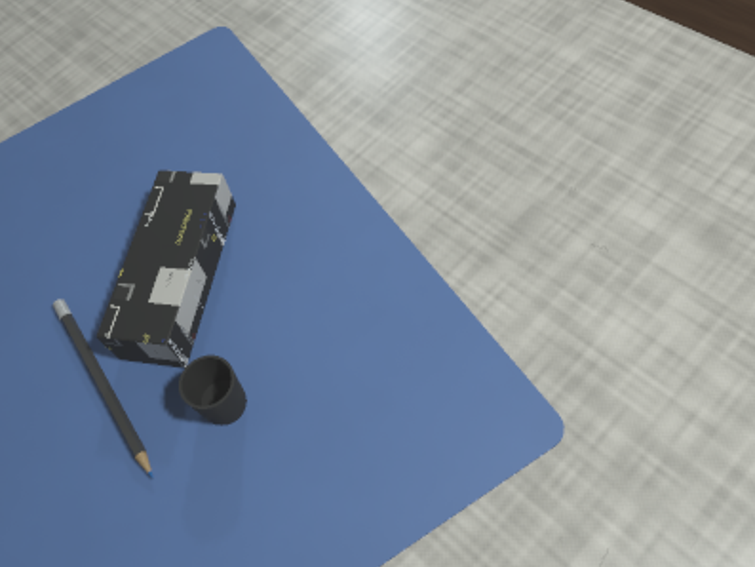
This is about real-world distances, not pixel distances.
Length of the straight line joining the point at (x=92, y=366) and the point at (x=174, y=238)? Around 8.9 cm
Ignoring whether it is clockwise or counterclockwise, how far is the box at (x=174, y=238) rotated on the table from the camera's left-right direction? Around 81 degrees
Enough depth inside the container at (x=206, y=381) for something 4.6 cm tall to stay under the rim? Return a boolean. False
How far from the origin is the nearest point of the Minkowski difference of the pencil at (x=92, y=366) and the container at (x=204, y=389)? Around 3.6 cm
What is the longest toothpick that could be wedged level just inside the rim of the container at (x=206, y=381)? Around 2.7 cm
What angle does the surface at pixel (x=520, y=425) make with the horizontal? Around 0 degrees
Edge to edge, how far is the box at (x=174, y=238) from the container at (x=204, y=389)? Around 1.8 cm
